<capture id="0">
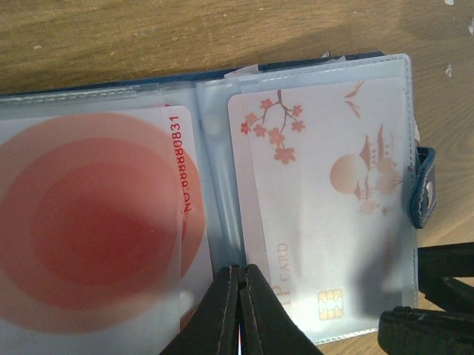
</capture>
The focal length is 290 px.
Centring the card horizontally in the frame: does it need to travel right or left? Left.
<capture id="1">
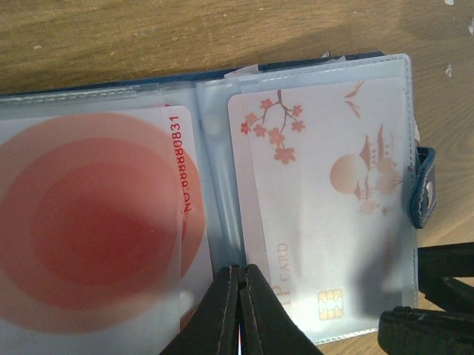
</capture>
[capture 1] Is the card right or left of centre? Right.
